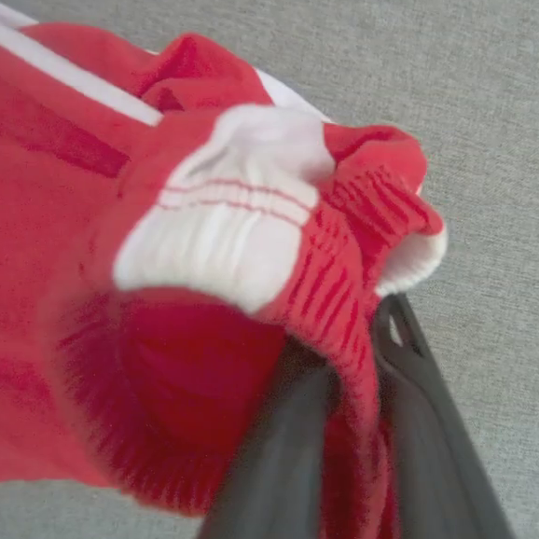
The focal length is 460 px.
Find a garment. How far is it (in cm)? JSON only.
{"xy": [62, 213], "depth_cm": 13.5}
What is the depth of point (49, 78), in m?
0.130
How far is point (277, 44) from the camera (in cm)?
16.1
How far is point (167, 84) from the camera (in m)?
0.139
